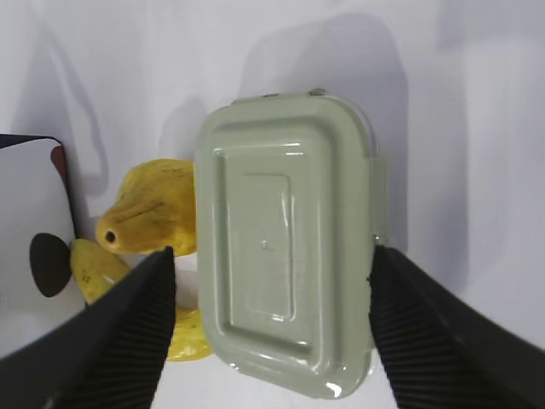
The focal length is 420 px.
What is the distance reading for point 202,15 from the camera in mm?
283

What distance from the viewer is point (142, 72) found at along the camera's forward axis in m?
0.323

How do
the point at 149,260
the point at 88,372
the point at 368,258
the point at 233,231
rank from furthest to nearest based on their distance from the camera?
the point at 233,231, the point at 368,258, the point at 149,260, the point at 88,372

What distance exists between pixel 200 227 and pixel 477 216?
139 mm

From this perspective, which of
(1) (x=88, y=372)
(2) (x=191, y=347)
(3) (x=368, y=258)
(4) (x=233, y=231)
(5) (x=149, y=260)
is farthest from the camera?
(2) (x=191, y=347)

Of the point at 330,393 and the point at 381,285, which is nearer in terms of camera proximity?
the point at 381,285

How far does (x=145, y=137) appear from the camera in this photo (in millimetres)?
328

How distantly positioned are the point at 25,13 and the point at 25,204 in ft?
0.653

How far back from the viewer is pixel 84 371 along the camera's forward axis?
6.6 centimetres

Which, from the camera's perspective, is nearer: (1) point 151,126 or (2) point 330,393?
(2) point 330,393

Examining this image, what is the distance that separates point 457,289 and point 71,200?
336 millimetres

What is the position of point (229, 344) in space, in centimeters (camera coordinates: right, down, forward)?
(-2.3, 8.0, 21.6)

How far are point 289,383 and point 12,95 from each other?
41.0 cm

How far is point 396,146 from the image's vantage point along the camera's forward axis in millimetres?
219

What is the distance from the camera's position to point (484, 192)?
0.199 metres

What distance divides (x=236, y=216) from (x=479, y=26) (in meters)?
0.143

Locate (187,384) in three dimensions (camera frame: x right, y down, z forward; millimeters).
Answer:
(-69, 155, 333)

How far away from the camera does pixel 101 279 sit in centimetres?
32.3

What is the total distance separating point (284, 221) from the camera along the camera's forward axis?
192 mm

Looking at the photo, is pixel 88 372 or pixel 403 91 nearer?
pixel 88 372

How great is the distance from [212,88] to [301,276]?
154mm

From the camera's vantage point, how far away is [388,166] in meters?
0.223

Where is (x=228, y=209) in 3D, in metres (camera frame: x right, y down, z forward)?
(-0.023, 0.010, 0.210)
